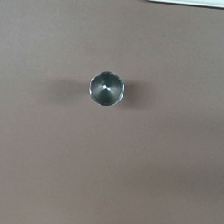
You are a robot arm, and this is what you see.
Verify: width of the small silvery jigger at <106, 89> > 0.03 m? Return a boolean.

True

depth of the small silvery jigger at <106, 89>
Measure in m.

0.575 m.

